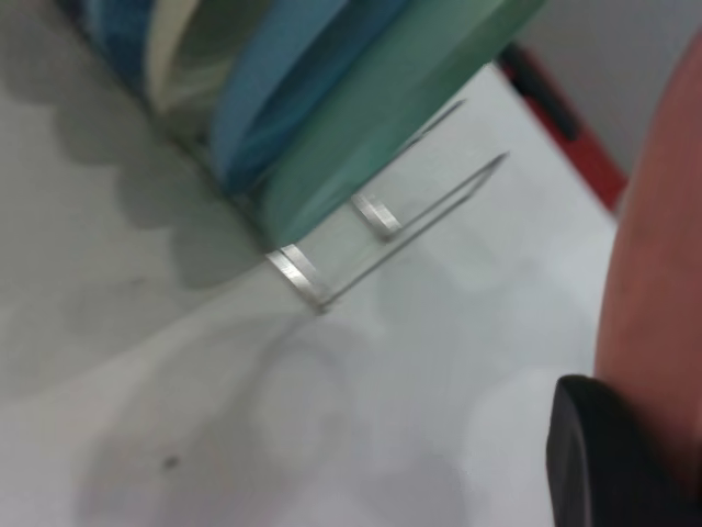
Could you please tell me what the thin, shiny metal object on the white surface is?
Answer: It is a metal wire rack.
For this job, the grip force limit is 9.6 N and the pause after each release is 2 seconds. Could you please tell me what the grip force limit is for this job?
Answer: It is 9.6 N.
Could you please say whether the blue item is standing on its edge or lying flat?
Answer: It is standing on its edge, leaning at a slight tilt.
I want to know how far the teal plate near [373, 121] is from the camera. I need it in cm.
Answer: 26.8 cm.
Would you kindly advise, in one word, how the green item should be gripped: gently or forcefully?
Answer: Gently
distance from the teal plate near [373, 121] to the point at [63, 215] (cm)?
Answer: Roughly 14.0 cm.
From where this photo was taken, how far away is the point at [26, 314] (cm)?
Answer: It's about 26.2 cm away.
